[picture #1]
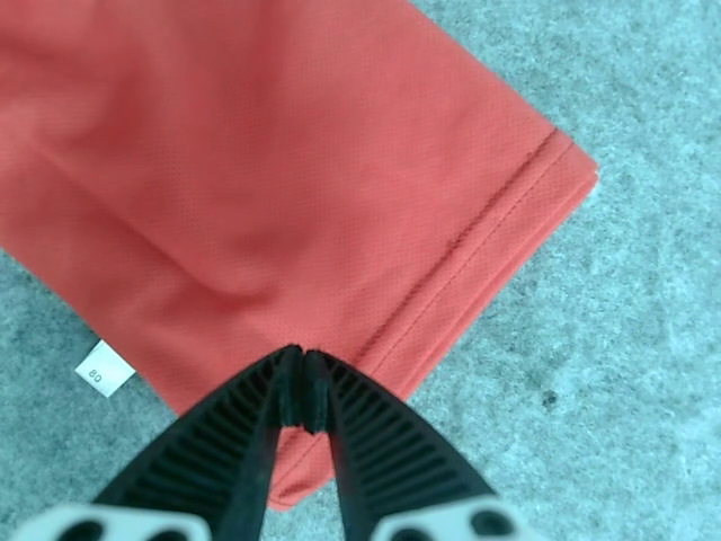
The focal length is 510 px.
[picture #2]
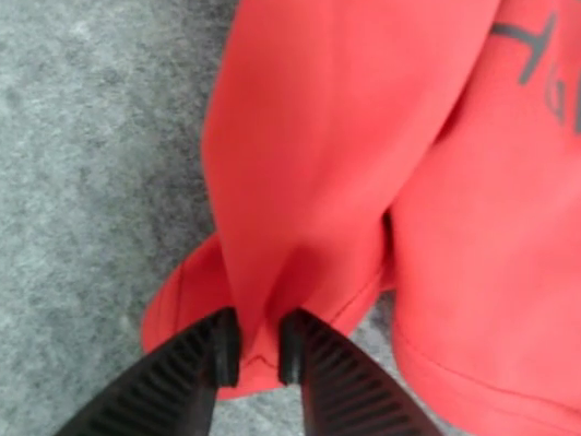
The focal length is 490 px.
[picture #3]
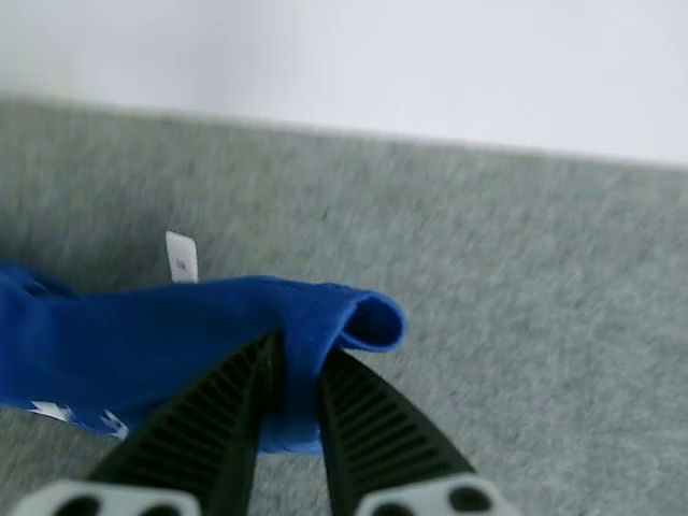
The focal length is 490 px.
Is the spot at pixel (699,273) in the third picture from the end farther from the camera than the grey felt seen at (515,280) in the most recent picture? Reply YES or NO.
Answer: NO.
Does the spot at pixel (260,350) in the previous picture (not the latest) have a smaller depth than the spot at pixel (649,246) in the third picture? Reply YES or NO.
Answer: YES.
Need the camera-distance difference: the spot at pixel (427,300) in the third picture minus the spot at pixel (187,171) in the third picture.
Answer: -6.6 centimetres.
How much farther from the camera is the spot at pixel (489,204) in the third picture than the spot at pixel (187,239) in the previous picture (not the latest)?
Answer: 22.7 centimetres.
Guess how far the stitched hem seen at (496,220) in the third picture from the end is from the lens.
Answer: 16.8 centimetres.
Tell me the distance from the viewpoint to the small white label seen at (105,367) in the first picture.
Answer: 17.1 centimetres.
